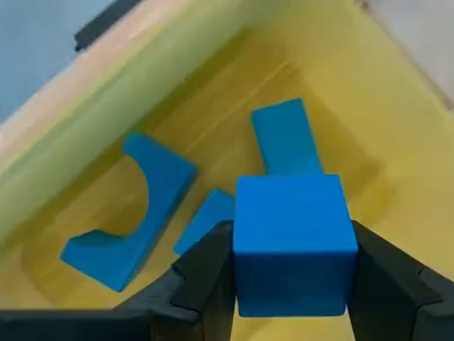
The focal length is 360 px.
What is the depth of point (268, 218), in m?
0.093
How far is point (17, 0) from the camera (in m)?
1.000
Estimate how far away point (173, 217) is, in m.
0.167
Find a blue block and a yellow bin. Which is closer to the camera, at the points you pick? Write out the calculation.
Blue block: pixel (294, 237), depth ≈ 8.7 cm
Yellow bin: pixel (271, 39), depth ≈ 17.2 cm
Depths: 8.7 < 17.2
Answer: blue block
